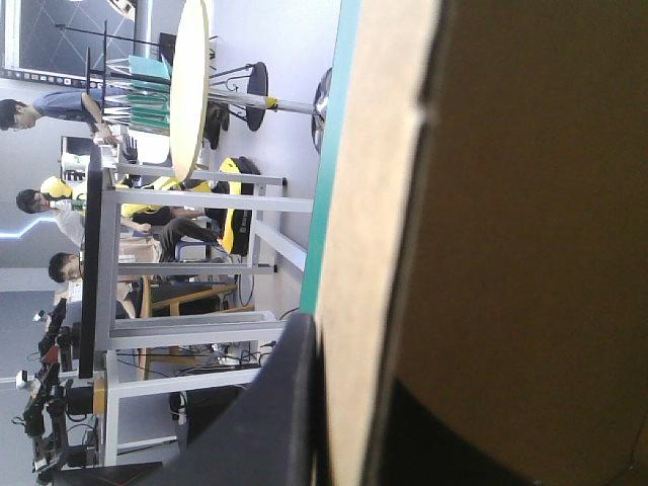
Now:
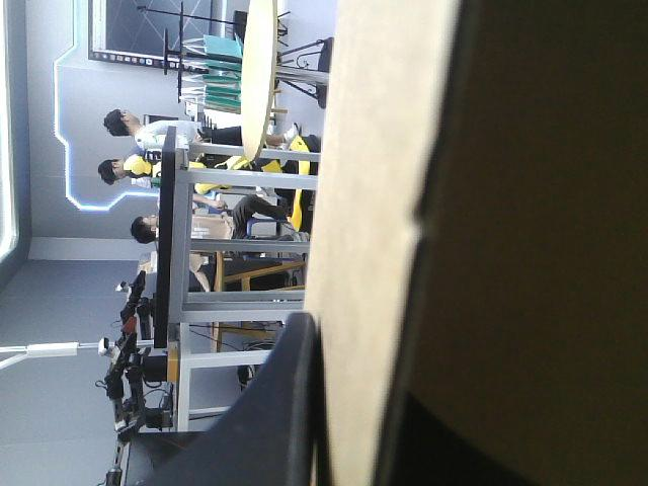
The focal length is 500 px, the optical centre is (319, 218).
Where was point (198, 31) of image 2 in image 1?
[122, 52]
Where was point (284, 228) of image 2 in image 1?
[214, 251]
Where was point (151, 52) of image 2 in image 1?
[70, 71]
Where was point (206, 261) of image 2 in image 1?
[131, 289]
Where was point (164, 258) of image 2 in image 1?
[89, 283]
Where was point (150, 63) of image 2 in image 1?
[68, 83]
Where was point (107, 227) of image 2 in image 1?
[19, 255]
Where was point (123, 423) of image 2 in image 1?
[43, 462]
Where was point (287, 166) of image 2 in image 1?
[217, 187]
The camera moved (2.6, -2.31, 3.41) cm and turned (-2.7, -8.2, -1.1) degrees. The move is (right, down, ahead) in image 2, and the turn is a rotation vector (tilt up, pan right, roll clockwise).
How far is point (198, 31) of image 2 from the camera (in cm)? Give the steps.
Same point in image 1: (122, 52)
Lens distortion: small
With the camera's turn undone = (122, 52) rotated by (2.7, 8.2, 1.1) degrees = (202, 30)
Disparity in x = 202 − 198 = 4 px, too small to triangulate
Estimated depth ≈ 528.7 cm
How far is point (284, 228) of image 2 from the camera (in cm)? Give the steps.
Same point in image 1: (214, 251)
Lens distortion: small
With the camera's turn undone = (214, 251) rotated by (2.7, 8.2, 1.1) degrees = (287, 226)
Disparity in x = 287 − 284 = 3 px, too small to triangulate
Estimated depth ≈ 475.9 cm
